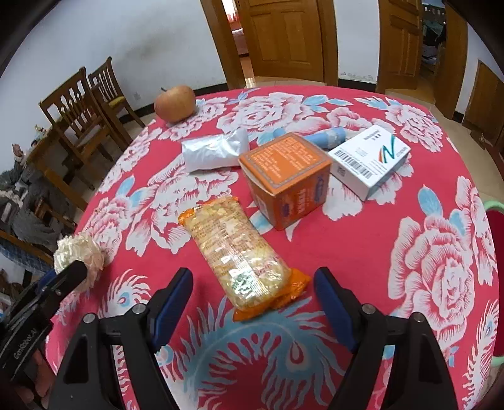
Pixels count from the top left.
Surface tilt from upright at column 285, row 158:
89°
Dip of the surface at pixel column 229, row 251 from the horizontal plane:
3°
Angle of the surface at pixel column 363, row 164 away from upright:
89°
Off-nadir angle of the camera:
37°
